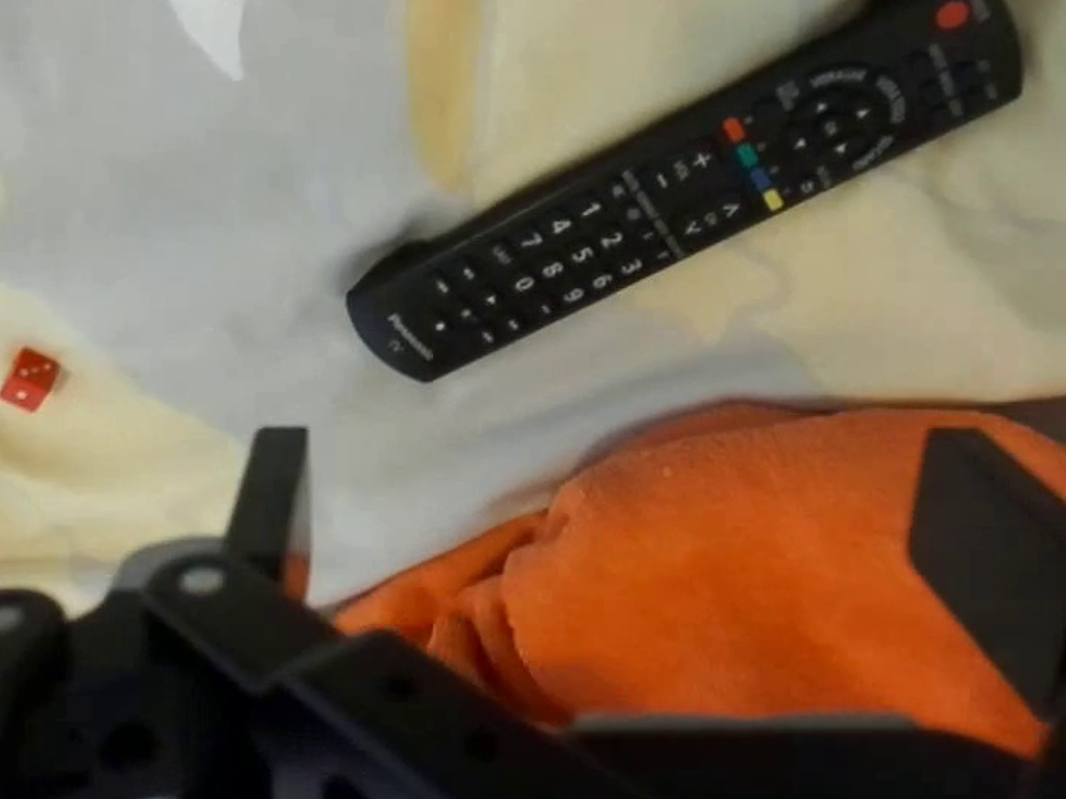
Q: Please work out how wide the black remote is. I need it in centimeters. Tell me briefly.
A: 4.3 cm
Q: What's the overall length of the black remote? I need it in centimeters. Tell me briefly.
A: It comes to about 21.0 cm.
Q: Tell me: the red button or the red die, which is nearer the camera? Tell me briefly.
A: The red button, it seems.
